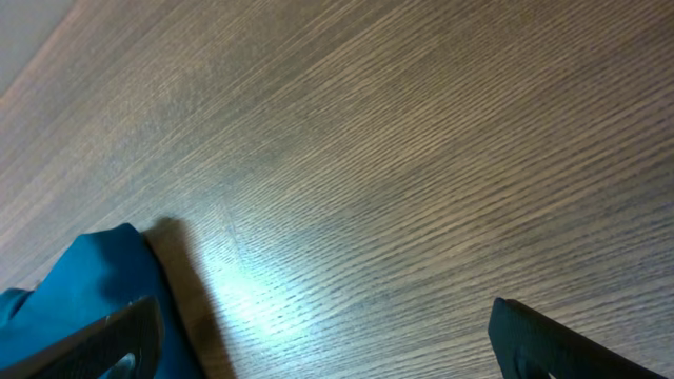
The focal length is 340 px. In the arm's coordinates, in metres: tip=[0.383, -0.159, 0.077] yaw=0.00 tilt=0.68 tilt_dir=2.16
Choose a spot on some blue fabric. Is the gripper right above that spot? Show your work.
Blue fabric: at (106, 272)
Going straight down, the gripper lands at: (404, 276)
Gap right in the picture ≈ -0.182 m
Gap up in the picture ≈ -0.005 m
Picture right, in the arm's axes = (cos(yaw), sin(yaw)) = (cos(0.00), sin(0.00)) = (1.000, 0.000)
Picture up, in the arm's axes = (-sin(yaw), cos(yaw)) = (0.000, 1.000)
Move = gap right × picture right + gap up × picture up = -0.182 × (1.000, 0.000) + (-0.005) × (0.000, 1.000) = (-0.182, -0.005) m
Target = tip + move = (0.383, -0.159) + (-0.182, -0.005) = (0.201, -0.164) m
Distance to move = √((-0.182)² + (-0.005)²) = 0.182 m
Lined up (within 0.02 m)? 0.182 ≥ 0.02, so no
